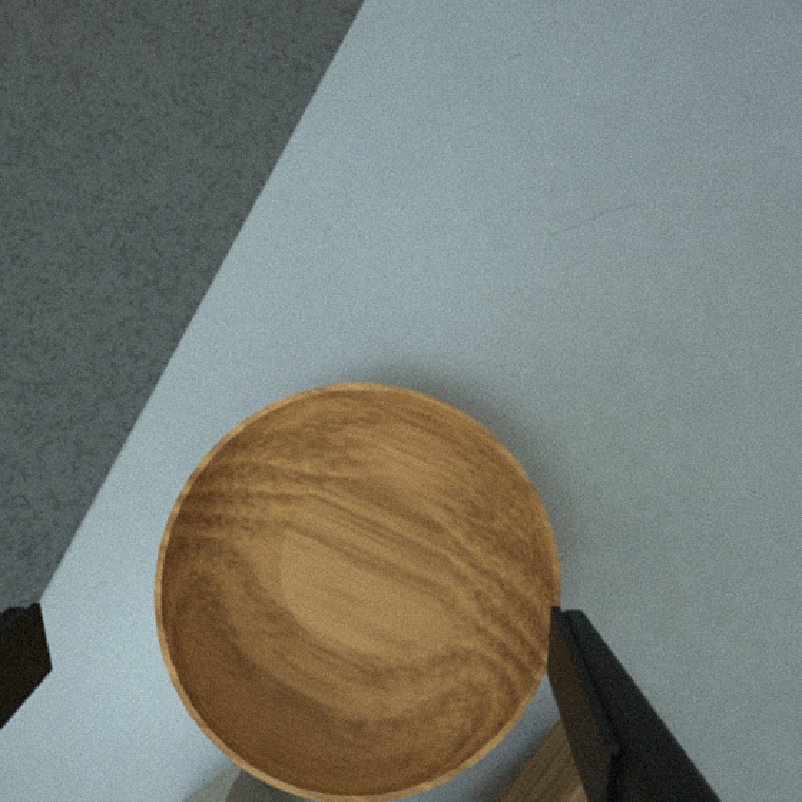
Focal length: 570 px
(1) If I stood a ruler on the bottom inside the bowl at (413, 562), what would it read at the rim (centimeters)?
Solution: ~3.5 cm
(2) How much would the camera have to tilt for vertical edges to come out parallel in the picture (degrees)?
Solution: ~82°
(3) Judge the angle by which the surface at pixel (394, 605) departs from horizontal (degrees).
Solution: ~0°
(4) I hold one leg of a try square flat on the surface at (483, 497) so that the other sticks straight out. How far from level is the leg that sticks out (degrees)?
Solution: ~45°
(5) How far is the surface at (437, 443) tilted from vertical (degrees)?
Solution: ~43°
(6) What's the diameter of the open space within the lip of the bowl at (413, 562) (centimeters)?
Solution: ~11.0 cm
